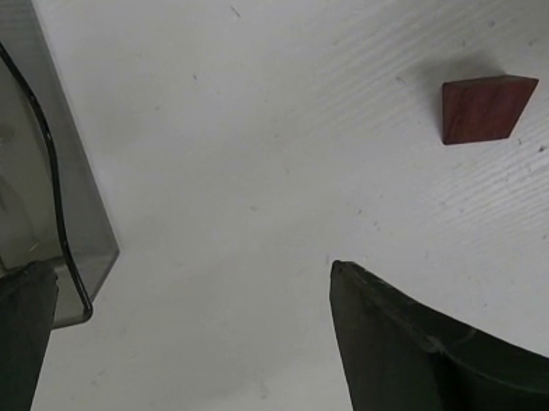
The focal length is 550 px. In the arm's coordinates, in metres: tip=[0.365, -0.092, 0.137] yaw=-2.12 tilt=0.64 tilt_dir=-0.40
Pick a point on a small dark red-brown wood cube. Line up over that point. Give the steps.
Small dark red-brown wood cube: at (481, 108)
Spot straight below the gripper: (224, 181)
Offset right in the image ≈ 0.109 m
Offset up in the image ≈ 0.039 m
Image right, in the arm's axes = (cos(yaw), sin(yaw)) = (cos(-2.12), sin(-2.12)) = (-0.522, -0.853)
Image up, in the arm's axes = (-sin(yaw), cos(yaw)) = (0.853, -0.522)
Move = offset right * image right + offset up * image up = 0.109 * (-0.522, -0.853) + 0.039 * (0.853, -0.522) = (-0.024, -0.113) m
Goal = tip + move = (0.365, -0.092) + (-0.024, -0.113) = (0.341, -0.205) m
Distance to move = sqrt((-0.024)^2 + (-0.113)^2) = 0.116 m
Lined up already (within 0.02 m)? 0.116 >= 0.02, so no
